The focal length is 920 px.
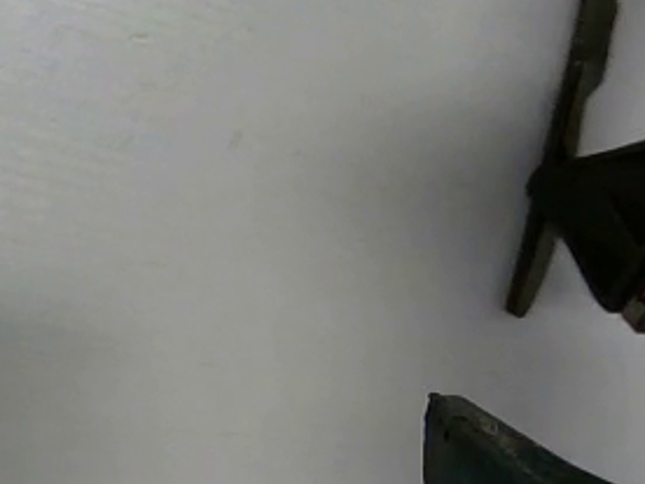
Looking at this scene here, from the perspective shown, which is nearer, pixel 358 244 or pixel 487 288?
pixel 358 244

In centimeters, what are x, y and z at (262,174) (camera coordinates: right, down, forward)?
(-2.2, -2.4, 32.7)

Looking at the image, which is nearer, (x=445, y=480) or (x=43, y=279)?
(x=445, y=480)

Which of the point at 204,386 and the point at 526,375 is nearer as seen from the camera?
the point at 204,386

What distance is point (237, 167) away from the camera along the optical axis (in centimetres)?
32.1

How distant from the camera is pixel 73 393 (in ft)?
1.01

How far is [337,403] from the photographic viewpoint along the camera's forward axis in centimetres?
37.3

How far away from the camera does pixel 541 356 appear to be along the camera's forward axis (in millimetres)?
428

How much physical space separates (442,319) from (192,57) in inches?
6.20

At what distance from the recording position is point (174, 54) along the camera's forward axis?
0.30 metres

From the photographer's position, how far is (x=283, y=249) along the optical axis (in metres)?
0.34

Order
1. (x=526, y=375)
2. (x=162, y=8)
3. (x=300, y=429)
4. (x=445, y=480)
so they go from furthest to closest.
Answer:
(x=526, y=375)
(x=300, y=429)
(x=162, y=8)
(x=445, y=480)

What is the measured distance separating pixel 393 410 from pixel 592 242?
0.342 feet

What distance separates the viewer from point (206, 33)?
11.91 inches

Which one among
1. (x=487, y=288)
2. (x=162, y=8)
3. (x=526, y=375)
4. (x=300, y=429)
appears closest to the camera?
(x=162, y=8)

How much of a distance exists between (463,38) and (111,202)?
0.15 m

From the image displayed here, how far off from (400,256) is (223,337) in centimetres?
8.0

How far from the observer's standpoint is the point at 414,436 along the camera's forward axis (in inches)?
15.76

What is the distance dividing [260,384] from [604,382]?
191 millimetres

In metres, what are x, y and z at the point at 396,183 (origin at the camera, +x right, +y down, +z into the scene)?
(0.027, -0.022, 0.359)

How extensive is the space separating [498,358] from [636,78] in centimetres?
13.2

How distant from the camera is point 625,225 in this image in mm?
344

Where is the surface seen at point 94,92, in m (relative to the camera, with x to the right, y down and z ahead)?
(-0.072, -0.047, 0.287)
